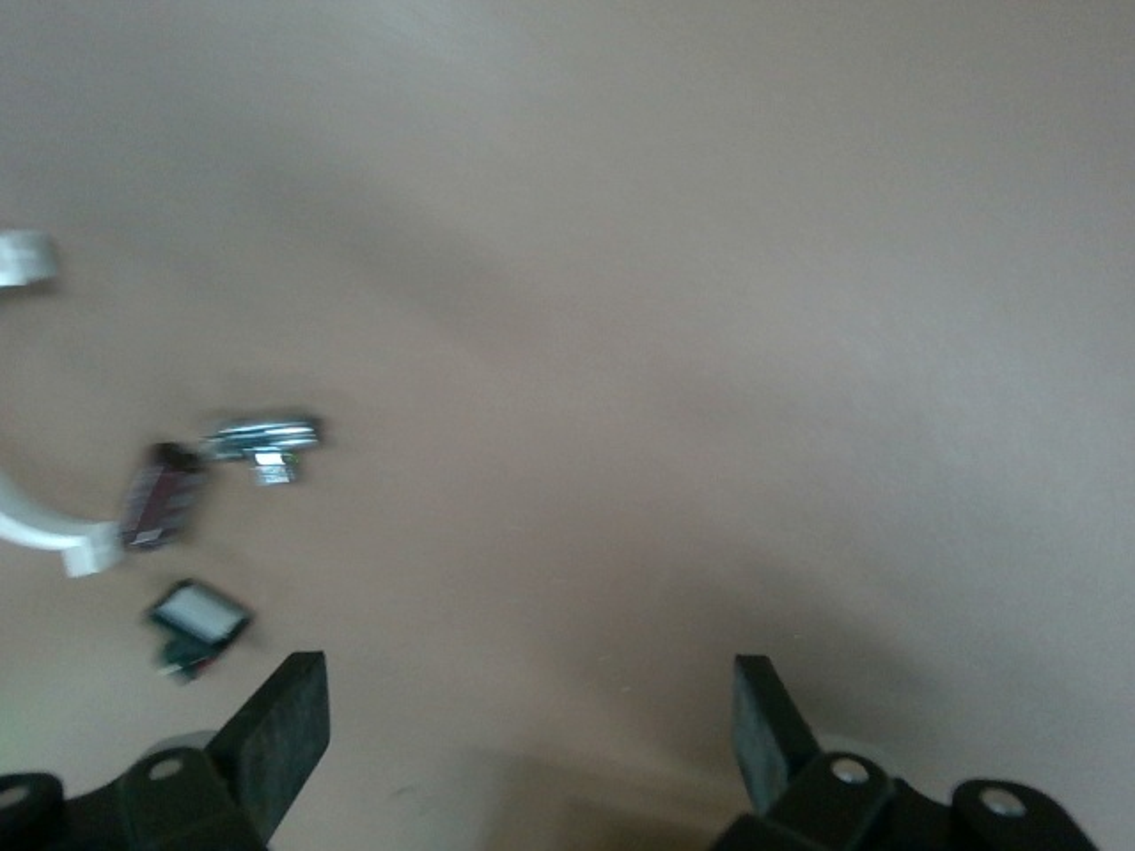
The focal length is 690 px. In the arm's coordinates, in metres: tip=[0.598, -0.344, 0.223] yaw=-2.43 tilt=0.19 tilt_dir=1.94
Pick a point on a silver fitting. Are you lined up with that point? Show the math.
Silver fitting: pixel (266, 442)
Where the gripper would land: (580, 435)
Offset right in the image ≈ -0.173 m
Offset up in the image ≈ 0.001 m
Image right, in the arm's axes = (cos(yaw), sin(yaw)) = (cos(-2.43), sin(-2.43)) = (-0.757, -0.653)
Image up, in the arm's axes = (-sin(yaw), cos(yaw)) = (0.653, -0.757)
Move = offset right · image right + offset up · image up = -0.173 · (-0.757, -0.653) + 0.001 · (0.653, -0.757) = (0.132, 0.112) m
Goal = tip + move = (0.598, -0.344) + (0.132, 0.112) = (0.730, -0.232) m
Distance to move = √(0.132² + 0.112²) = 0.173 m
Lined up (within 0.02 m)? 0.173 ≥ 0.02, so no
